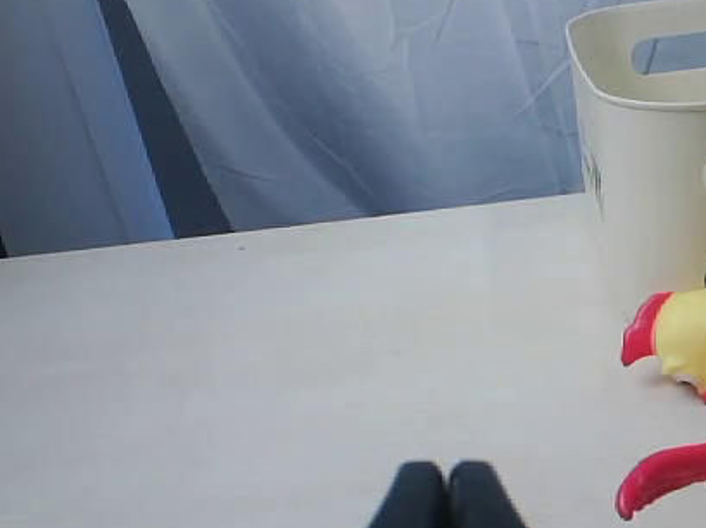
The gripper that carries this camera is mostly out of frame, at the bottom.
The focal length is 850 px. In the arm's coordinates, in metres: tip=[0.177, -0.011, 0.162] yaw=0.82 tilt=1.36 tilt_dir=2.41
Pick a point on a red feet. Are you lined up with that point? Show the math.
Red feet: at (677, 473)
Spot straight below the gripper: below the image
Offset right in the image ≈ 0.067 m
Offset up in the image ≈ 0.126 m
Image right, in the arm's axes = (cos(yaw), sin(yaw)) = (cos(0.82), sin(0.82)) = (0.682, 0.731)
Image up, in the arm's axes = (-sin(yaw), cos(yaw)) = (-0.731, 0.682)
Move = offset right × image right + offset up × image up = 0.067 × (0.682, 0.731) + 0.126 × (-0.731, 0.682) = (-0.046, 0.135) m
Goal = tip + move = (0.177, -0.011) + (-0.046, 0.135) = (0.131, 0.124) m
Length of the move = √((-0.046)² + 0.135²) = 0.143 m
Lined up (within 0.02 m)? 0.143 ≥ 0.02, so no
